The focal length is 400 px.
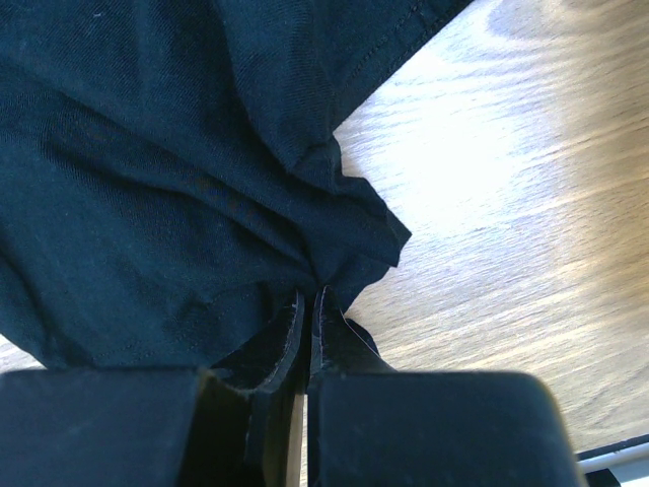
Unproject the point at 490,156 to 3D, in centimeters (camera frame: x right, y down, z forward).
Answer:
(5.6, -3.1, 13.8)

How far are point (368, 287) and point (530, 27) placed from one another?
0.332ft

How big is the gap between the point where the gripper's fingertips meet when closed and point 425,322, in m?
0.047

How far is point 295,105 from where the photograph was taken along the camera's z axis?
0.396ft

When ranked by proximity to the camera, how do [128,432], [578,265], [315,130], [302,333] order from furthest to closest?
[578,265]
[315,130]
[302,333]
[128,432]

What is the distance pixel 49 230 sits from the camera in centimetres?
13.6

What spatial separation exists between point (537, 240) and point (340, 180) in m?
0.079

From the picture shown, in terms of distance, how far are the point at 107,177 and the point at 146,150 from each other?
0.61 inches

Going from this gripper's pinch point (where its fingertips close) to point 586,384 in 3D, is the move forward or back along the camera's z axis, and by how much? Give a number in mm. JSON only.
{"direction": "forward", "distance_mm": 24}

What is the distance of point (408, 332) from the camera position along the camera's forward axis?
160mm

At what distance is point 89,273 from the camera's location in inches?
5.52

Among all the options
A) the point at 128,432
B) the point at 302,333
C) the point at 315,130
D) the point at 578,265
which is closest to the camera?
the point at 128,432

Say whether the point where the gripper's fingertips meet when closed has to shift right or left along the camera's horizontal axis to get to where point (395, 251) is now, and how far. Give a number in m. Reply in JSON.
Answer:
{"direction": "right", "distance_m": 0.030}

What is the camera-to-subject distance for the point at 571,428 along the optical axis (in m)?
0.182

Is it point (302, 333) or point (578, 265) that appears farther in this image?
point (578, 265)

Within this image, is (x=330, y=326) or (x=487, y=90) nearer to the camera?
(x=330, y=326)

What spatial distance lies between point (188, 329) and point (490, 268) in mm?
116

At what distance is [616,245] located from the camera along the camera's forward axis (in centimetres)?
15.1

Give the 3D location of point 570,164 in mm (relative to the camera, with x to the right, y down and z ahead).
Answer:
(86, -29, 140)

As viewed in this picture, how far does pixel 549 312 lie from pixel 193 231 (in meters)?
0.140

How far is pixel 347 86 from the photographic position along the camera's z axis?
125 millimetres

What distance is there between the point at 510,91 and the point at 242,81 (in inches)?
3.40

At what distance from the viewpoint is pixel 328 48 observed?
0.393 feet

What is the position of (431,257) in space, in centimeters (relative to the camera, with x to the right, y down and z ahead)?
(3.9, 0.4, 15.0)

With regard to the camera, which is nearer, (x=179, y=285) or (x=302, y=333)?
(x=302, y=333)

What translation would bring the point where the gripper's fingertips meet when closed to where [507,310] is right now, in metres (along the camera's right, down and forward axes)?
(0.077, 0.007, 0.010)

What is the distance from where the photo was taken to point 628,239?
0.150 meters
